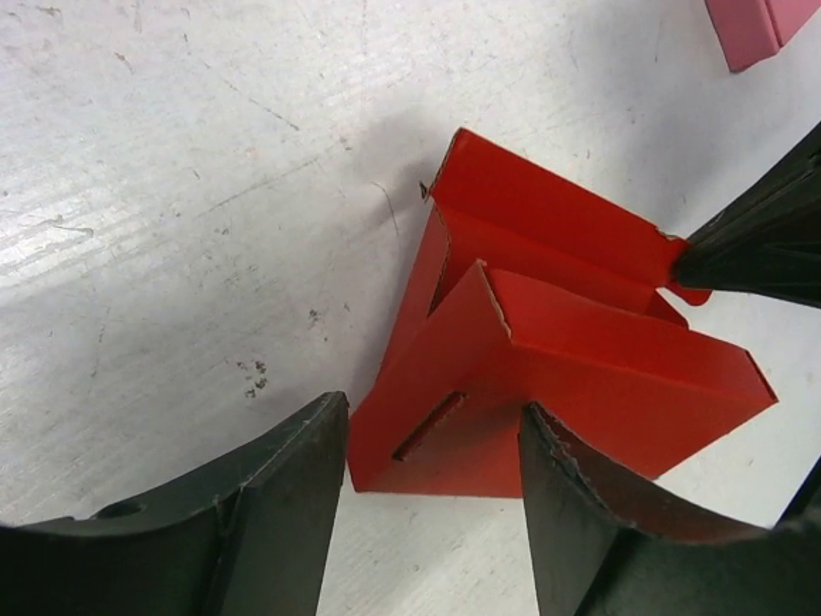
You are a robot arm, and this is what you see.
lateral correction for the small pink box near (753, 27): 15.7 cm to the right
